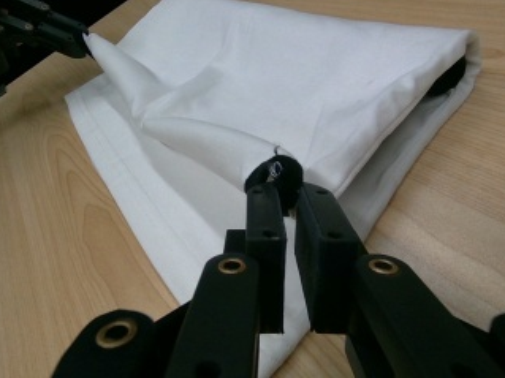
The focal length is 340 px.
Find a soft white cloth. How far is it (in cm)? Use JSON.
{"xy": [236, 79], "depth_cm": 24.3}
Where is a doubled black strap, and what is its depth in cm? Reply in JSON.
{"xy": [279, 171], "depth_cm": 11.4}
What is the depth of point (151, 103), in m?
0.25
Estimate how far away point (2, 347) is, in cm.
18.5
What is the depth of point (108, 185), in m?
0.24
